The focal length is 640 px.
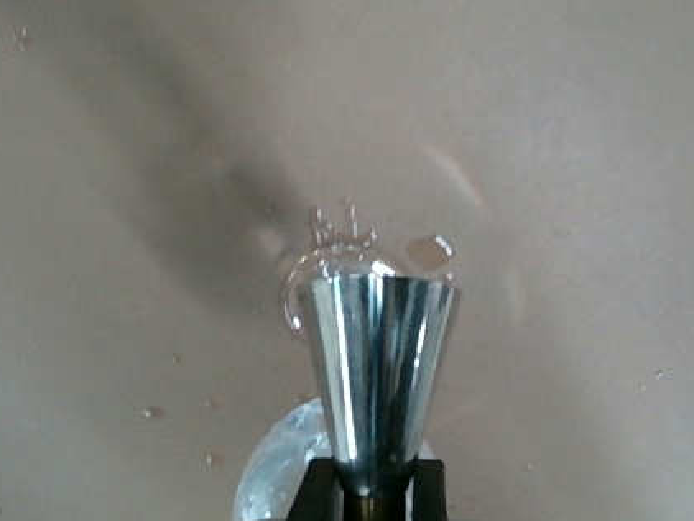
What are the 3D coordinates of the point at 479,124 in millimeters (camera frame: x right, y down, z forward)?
(63, -65, 301)

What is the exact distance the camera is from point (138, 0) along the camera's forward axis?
278 mm

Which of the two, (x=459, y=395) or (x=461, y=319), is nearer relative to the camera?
(x=461, y=319)

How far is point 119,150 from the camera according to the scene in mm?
310

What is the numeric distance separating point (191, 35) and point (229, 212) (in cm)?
8.4

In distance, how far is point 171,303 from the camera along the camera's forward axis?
1.155 feet

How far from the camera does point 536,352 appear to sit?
36.8 centimetres

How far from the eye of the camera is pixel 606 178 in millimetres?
313

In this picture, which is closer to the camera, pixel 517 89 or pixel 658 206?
pixel 517 89

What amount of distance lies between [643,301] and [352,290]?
0.883 feet

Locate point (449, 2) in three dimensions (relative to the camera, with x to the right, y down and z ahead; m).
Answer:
(0.045, -0.111, 0.275)

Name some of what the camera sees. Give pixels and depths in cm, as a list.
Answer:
- shiny metal cone-shaped cup (379, 359): 14.1 cm

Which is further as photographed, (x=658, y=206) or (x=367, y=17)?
(x=658, y=206)

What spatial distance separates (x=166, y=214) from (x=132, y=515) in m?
0.229

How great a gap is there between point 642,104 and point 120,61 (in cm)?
23.9

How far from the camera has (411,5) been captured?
0.276 m

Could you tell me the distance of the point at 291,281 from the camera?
1.132 ft

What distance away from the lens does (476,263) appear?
0.338 m
